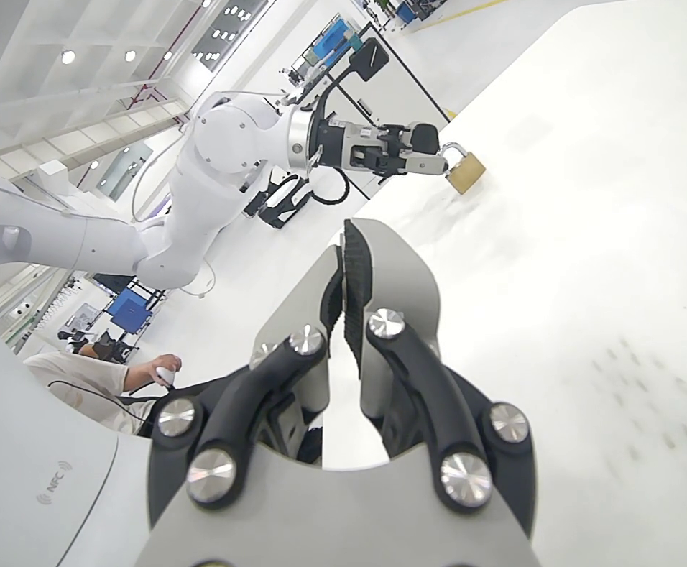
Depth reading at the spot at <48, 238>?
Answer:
45.5 cm
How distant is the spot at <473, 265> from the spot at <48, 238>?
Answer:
56.6 cm
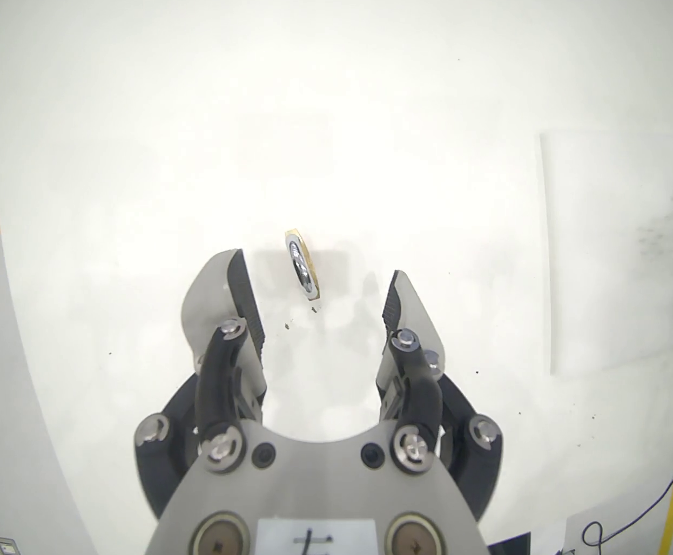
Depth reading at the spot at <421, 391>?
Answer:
7.6 cm
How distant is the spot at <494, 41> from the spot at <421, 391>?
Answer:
25.9 cm
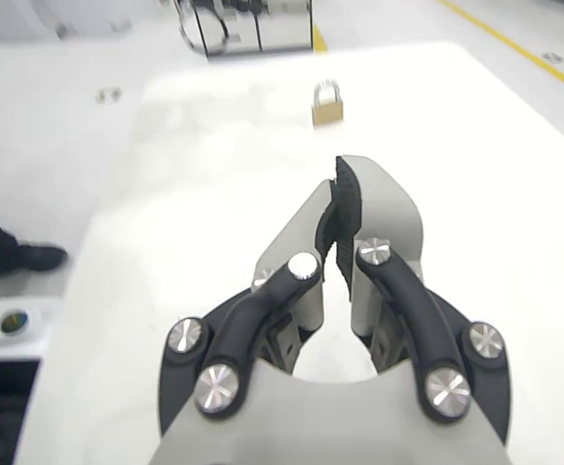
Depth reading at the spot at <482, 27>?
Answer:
211.7 cm
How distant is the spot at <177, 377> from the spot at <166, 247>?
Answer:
27.7 cm
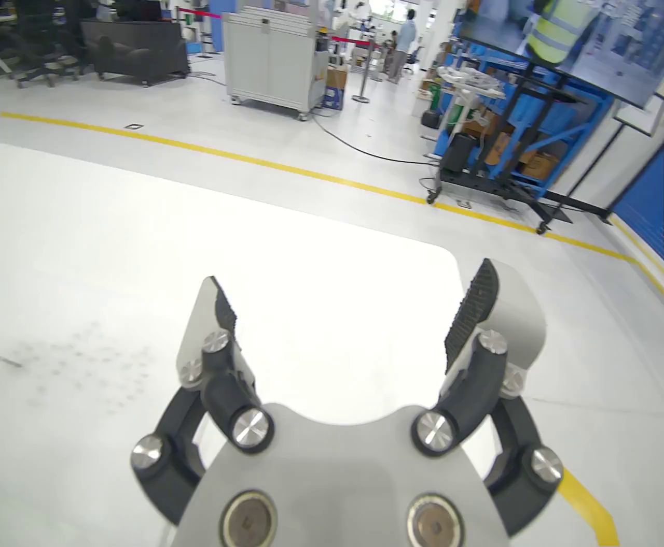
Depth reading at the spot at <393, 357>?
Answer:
29.1 cm
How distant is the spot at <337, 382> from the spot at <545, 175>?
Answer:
307.0 cm
